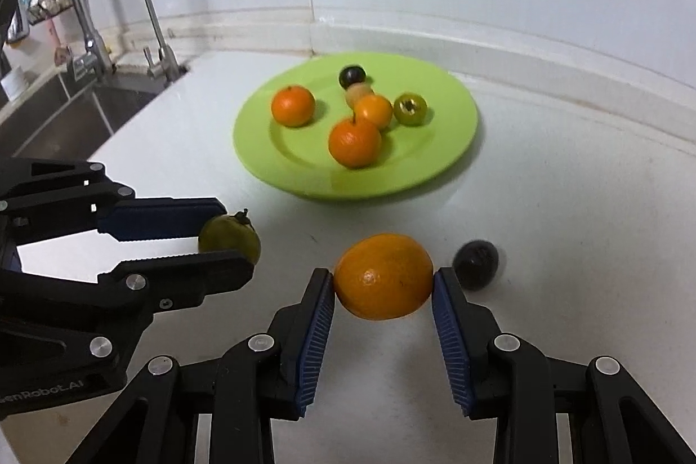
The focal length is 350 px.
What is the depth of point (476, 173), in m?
0.266
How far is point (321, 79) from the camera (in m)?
0.353
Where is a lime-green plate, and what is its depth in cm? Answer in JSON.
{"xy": [434, 90], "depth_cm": 32.6}
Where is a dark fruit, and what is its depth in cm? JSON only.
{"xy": [476, 256], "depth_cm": 18.6}
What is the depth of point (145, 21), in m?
0.506
